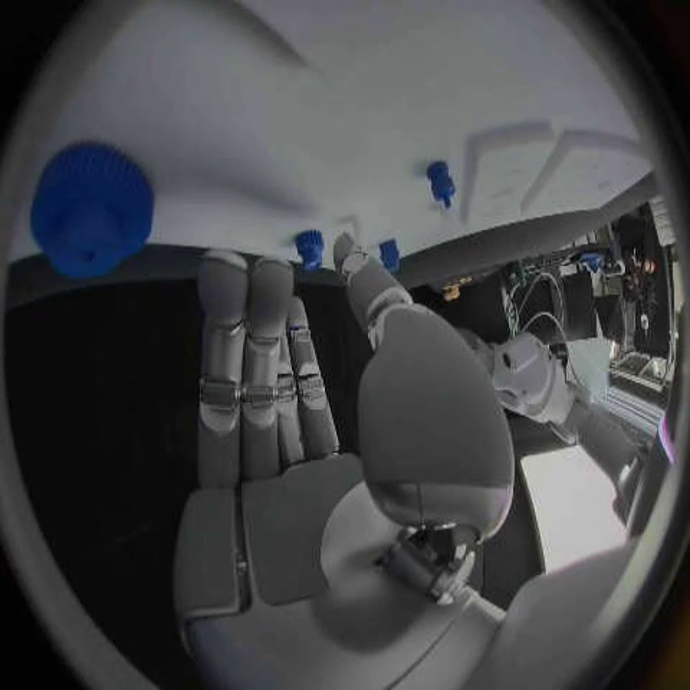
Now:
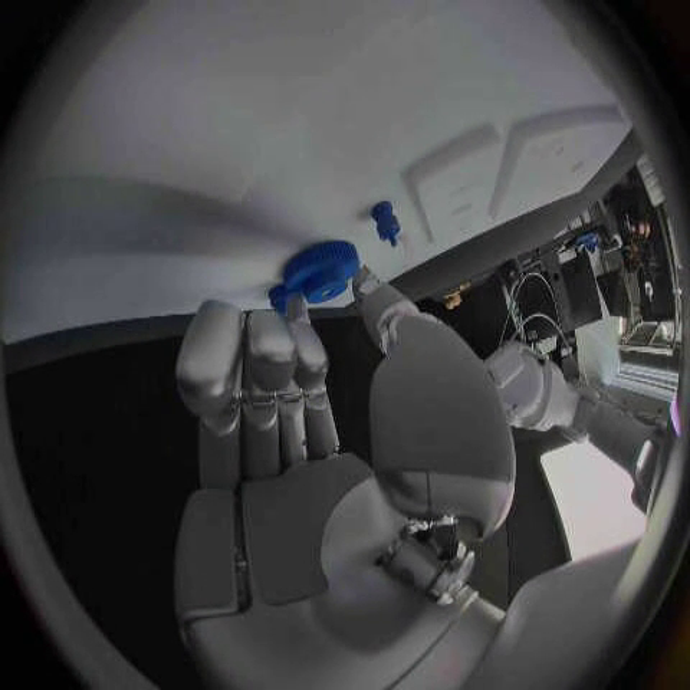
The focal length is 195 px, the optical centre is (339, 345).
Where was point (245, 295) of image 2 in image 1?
[269, 239]
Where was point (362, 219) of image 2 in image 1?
[417, 175]
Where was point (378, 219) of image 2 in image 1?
[435, 178]
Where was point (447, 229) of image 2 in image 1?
[482, 211]
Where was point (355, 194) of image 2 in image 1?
[422, 145]
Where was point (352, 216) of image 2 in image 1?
[408, 171]
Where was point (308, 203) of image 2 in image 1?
[377, 137]
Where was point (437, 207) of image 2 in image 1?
[484, 185]
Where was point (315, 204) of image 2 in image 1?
[383, 142]
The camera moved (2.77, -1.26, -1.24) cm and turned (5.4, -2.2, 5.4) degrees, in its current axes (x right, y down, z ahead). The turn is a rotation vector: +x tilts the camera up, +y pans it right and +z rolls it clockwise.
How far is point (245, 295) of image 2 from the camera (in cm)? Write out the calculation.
In image 1: (269, 239)
Lens distortion: too large to triangulate
Estimated depth ≈ 15.0 cm
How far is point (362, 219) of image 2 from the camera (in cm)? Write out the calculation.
In image 1: (417, 175)
Lens distortion: too large to triangulate
Estimated depth ≈ 11.1 cm
